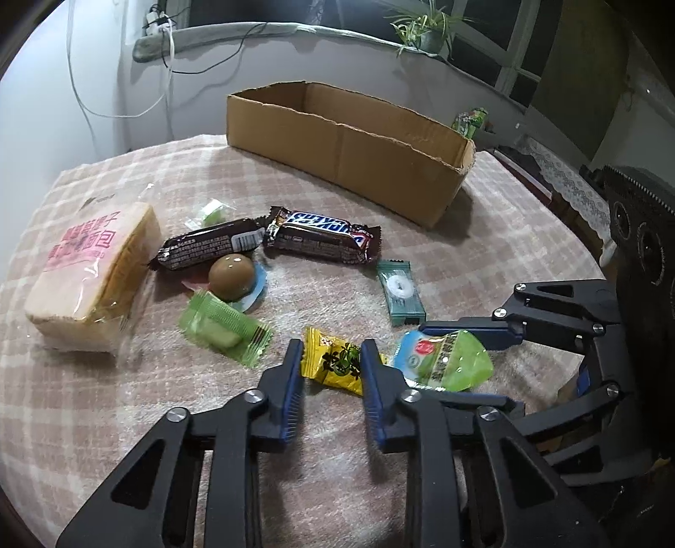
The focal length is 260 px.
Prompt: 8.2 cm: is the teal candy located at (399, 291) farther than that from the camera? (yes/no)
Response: Yes

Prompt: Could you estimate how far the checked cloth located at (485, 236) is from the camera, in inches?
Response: 9.3 in

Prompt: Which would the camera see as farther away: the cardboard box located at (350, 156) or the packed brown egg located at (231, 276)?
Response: The cardboard box

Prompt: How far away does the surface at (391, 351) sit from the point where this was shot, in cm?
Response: 13.7 cm

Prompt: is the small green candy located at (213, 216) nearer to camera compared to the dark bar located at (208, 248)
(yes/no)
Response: No

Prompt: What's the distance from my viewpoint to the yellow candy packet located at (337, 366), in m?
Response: 0.115 m

